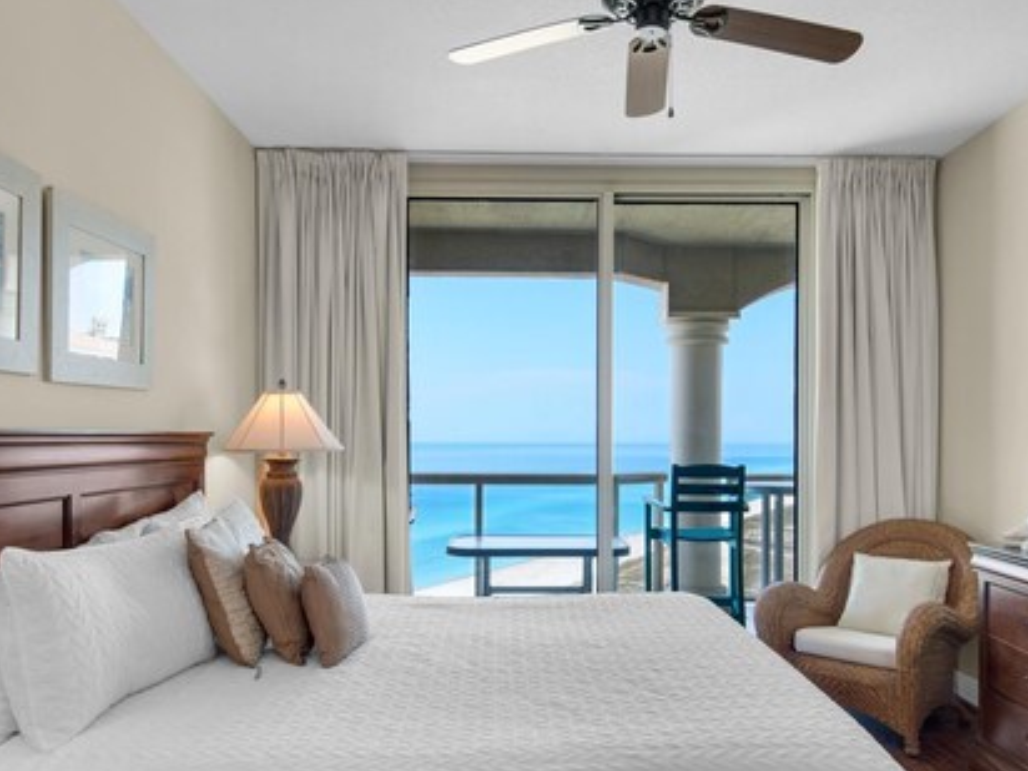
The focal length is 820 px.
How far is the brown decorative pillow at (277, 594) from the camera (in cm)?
228.5
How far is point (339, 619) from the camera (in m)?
2.312
